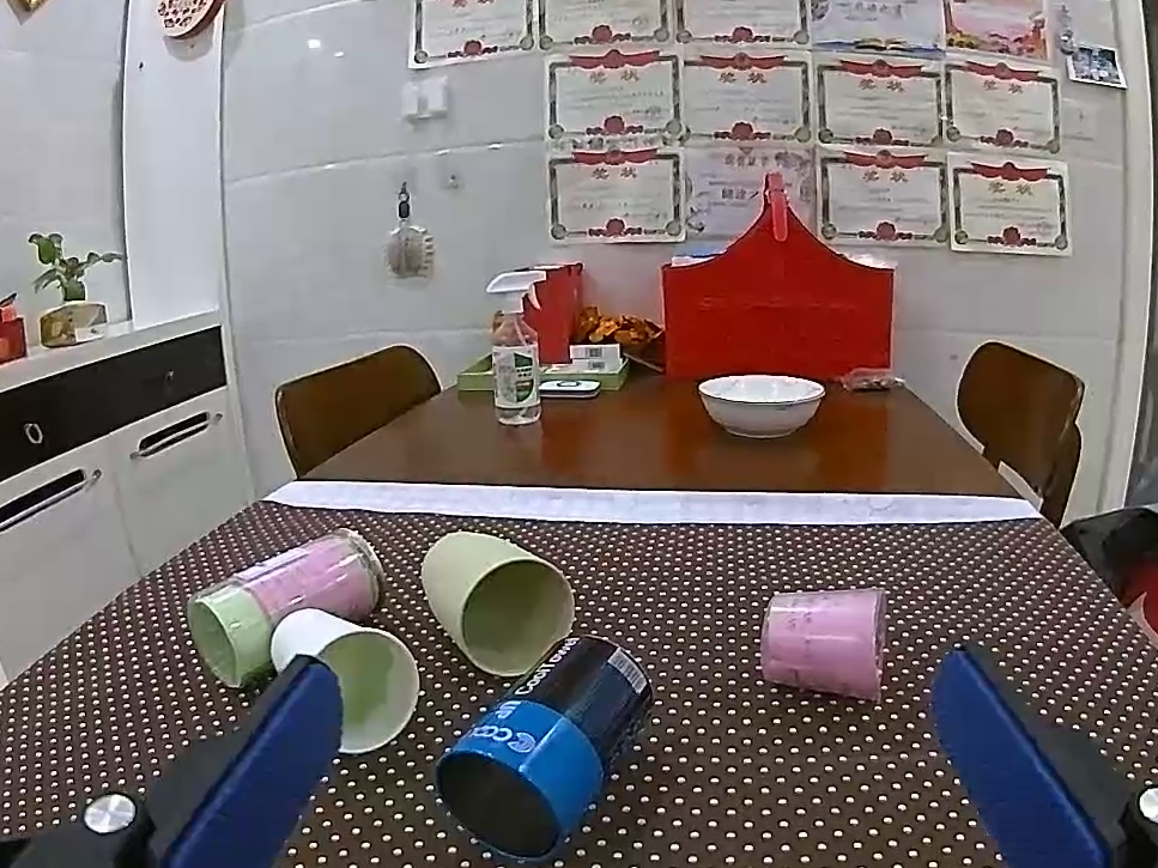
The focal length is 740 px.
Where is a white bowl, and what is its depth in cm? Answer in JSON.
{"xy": [788, 414], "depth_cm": 92.8}
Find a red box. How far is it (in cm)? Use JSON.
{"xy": [775, 305], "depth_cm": 126.6}
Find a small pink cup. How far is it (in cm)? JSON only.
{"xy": [822, 636], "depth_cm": 39.8}
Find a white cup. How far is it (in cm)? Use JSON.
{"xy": [376, 668], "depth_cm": 39.2}
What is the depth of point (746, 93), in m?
1.347
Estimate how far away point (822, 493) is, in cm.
74.8
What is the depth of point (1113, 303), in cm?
136.4
